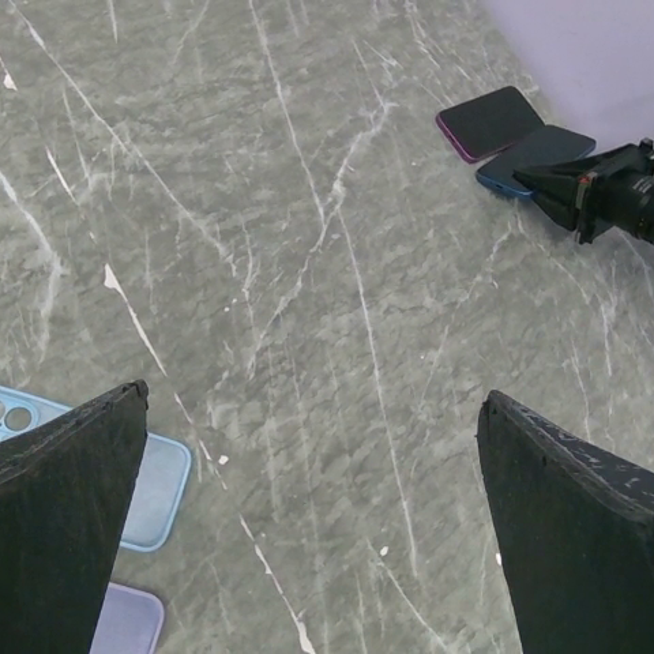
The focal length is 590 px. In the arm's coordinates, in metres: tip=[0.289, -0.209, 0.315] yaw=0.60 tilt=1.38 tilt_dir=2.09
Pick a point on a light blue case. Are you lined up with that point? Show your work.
Light blue case: pixel (3, 412)
Where the gripper would land, going straight down: (164, 540)
Error right in the picture ≈ -0.115 m
Error up in the picture ≈ 0.074 m
Picture right, in the arm's axes = (cos(yaw), sin(yaw)) = (cos(0.60), sin(0.60)) = (0.825, 0.565)
Picture up, in the arm's axes = (-sin(yaw), cos(yaw)) = (-0.565, 0.825)
Move = error right × picture right + error up × picture up = -0.115 × (0.825, 0.565) + 0.074 × (-0.565, 0.825) = (-0.137, -0.004) m
Goal = tip + move = (0.289, -0.209) + (-0.137, -0.004) = (0.152, -0.213) m
Length of the move = √((-0.137)² + (-0.004)²) = 0.137 m
Lined up (within 0.02 m)? 0.137 ≥ 0.02, so no
